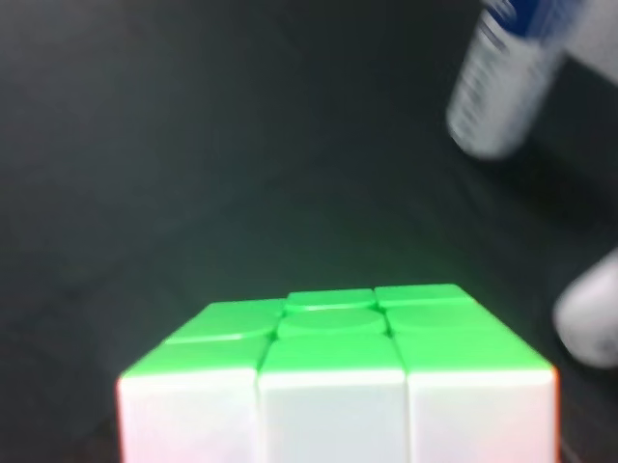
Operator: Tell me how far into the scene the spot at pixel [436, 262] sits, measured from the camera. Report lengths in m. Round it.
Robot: Around 0.35 m.
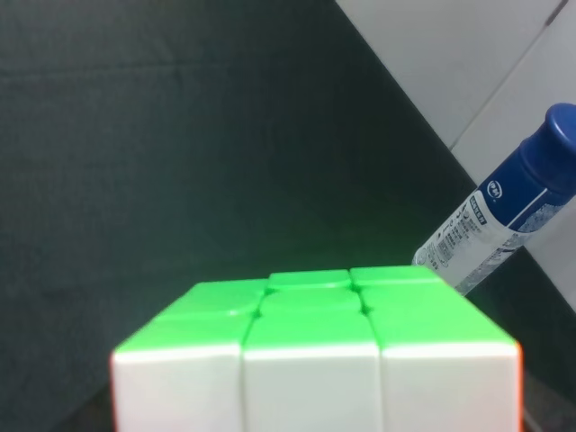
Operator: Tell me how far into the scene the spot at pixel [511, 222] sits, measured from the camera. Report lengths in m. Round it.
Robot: Around 0.34 m.
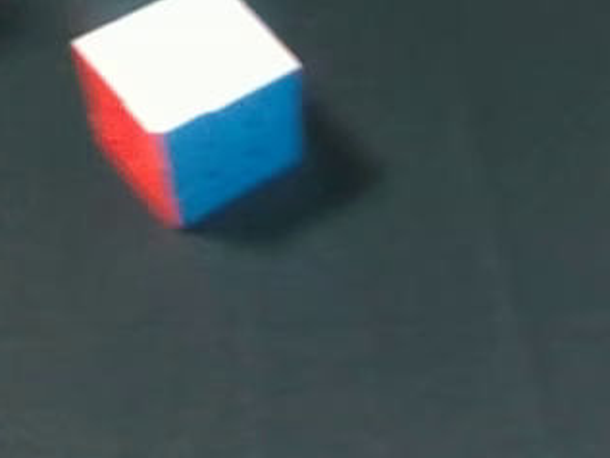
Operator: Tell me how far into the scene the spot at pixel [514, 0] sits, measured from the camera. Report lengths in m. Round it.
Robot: Around 0.51 m.
